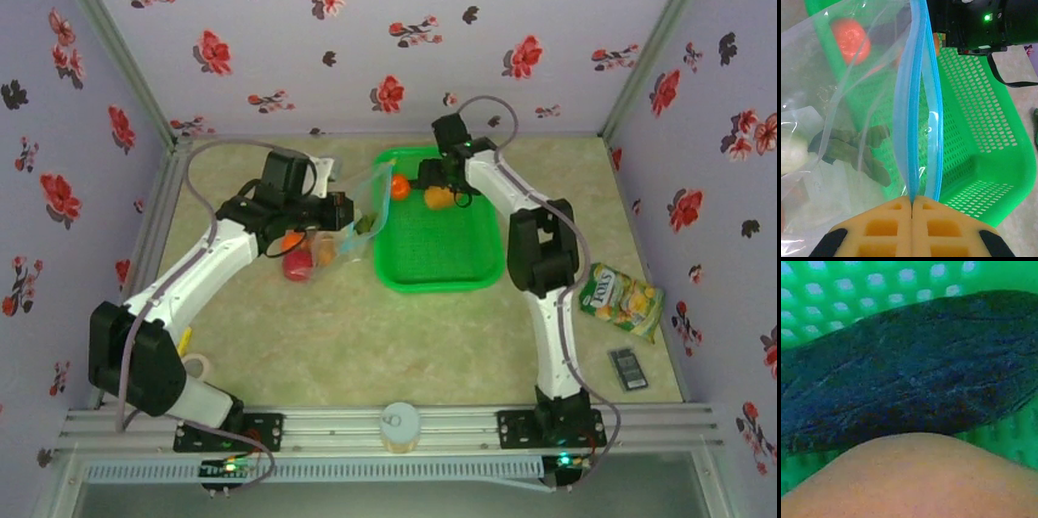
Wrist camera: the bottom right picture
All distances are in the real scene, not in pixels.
Q1. How far is pixel (x=1002, y=476) from pixel (x=897, y=488)?
A1. 0.8 inches

Q2. How far is pixel (x=917, y=430) from pixel (x=990, y=330)?
A2. 1.2 inches

Q3. How far is pixel (x=822, y=386) from pixel (x=966, y=471)?
A3. 1.7 inches

Q4. Report the depth value at pixel (x=1002, y=476).
A4. 3.7 inches

Q5. the depth at pixel (x=990, y=330)?
A5. 4.2 inches

